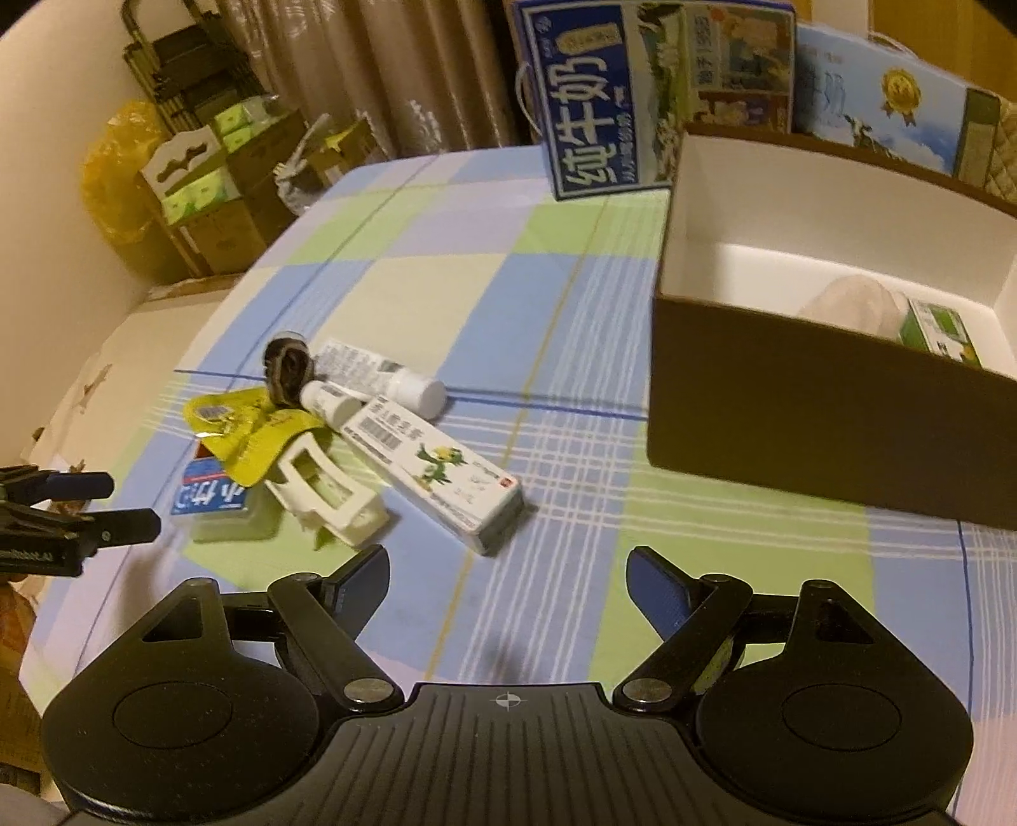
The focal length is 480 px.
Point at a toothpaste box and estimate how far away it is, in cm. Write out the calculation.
Position in the image: (464, 492)
Edge pixels: (410, 498), (455, 441)
Apparent size = √((455 - 410)² + (498 - 441)²) = 73 px
Real size ≈ 4.0 cm
Distance = focal length · real size / apparent size = 480 · 4.0 / 73 = 26.3 cm
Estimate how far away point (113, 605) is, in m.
0.264
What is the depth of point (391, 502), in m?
0.283
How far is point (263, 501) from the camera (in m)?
0.281
